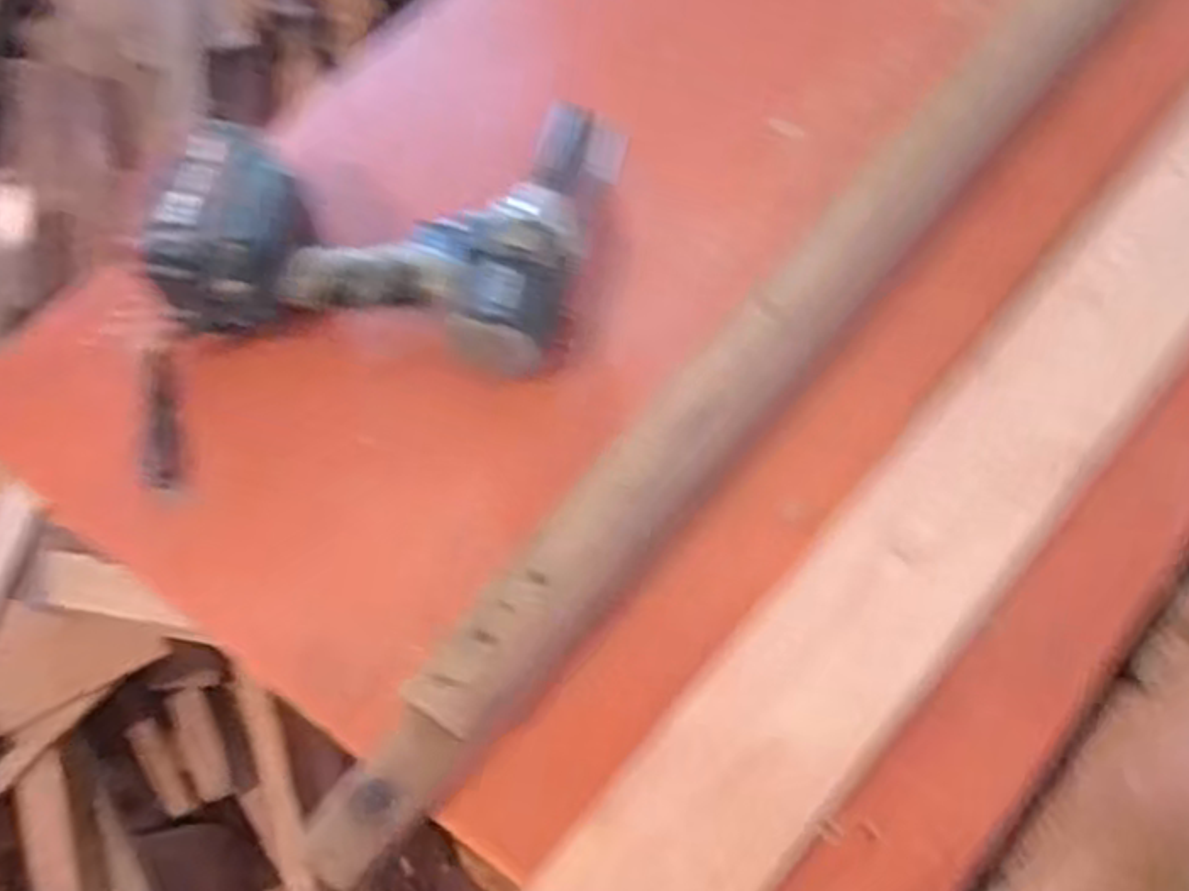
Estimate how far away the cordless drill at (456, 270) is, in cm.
71.1
